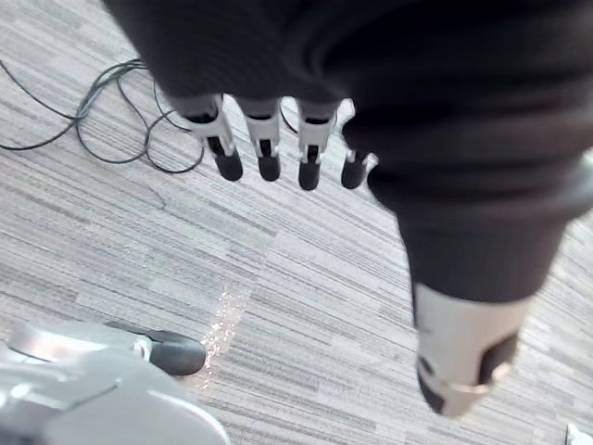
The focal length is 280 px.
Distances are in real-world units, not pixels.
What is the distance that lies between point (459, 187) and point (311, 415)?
25.97 inches

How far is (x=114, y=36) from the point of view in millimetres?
603

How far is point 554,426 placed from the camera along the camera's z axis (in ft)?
2.675

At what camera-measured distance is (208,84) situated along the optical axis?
0.077 m

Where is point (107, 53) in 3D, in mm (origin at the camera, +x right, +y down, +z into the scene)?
(-415, -381, 590)

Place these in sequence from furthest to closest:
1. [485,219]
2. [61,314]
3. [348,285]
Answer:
[348,285]
[61,314]
[485,219]

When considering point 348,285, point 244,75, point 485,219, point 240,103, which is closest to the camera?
point 485,219

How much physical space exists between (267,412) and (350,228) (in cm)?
44.4

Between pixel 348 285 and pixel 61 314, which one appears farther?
pixel 348 285

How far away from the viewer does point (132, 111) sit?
22.99 inches

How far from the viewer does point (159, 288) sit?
1.752 feet

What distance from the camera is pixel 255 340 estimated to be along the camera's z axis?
575mm

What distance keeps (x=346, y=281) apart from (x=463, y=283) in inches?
24.81

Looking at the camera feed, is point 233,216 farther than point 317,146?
Yes

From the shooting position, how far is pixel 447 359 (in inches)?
3.44

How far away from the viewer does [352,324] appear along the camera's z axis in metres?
0.658

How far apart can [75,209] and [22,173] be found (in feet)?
0.351

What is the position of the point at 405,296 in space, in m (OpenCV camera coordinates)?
(0.270, 0.168, 0.727)

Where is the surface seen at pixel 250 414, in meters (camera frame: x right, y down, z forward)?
(-0.100, 0.355, 0.541)

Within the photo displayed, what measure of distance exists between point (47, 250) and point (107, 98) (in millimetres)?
321

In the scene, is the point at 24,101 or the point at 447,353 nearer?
the point at 447,353

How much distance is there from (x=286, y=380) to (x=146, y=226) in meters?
0.421

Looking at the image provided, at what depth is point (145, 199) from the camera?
557 millimetres
